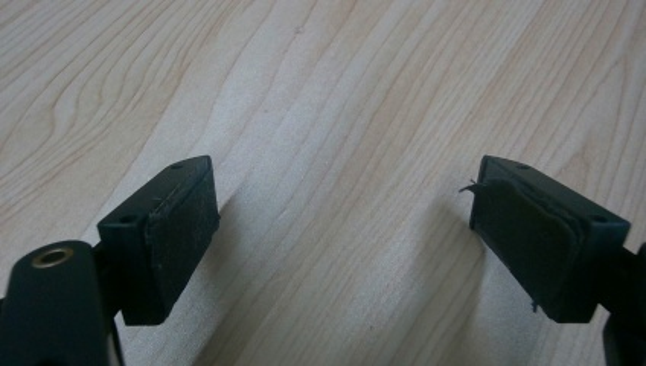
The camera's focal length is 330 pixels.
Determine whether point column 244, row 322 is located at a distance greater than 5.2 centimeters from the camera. yes
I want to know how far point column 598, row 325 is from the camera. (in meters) I'd estimate 0.092 meters.
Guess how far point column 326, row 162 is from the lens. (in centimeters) It's 11.0 centimeters away.
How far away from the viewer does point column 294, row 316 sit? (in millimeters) Depth: 92 millimeters.
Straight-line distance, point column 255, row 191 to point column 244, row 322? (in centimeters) Just about 3.9 centimeters.
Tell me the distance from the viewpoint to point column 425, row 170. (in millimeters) The depth is 110 millimeters.
